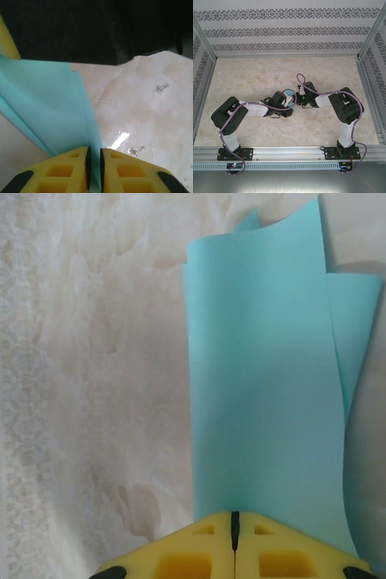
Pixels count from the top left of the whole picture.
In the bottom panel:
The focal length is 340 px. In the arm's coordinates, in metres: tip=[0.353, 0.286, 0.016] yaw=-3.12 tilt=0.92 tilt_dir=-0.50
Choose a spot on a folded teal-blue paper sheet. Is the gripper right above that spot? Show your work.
Folded teal-blue paper sheet: pixel (260, 408)
Where the gripper would land: (252, 525)
Error right in the image ≈ 0.005 m
Error up in the image ≈ 0.034 m
Image right, in the arm's axes = (cos(yaw), sin(yaw)) = (cos(-3.12), sin(-3.12)) = (-1.000, -0.022)
Image up, in the arm's axes = (-sin(yaw), cos(yaw)) = (0.022, -1.000)
Move = error right × image right + error up × image up = 0.005 × (-1.000, -0.022) + 0.034 × (0.022, -1.000) = (-0.004, -0.034) m
New position = tip + move = (0.353, 0.286) + (-0.004, -0.034) = (0.349, 0.252) m
Length of the move = √((-0.004)² + (-0.034)²) = 0.034 m
Lined up (within 0.02 m)? 0.034 ≥ 0.02, so no
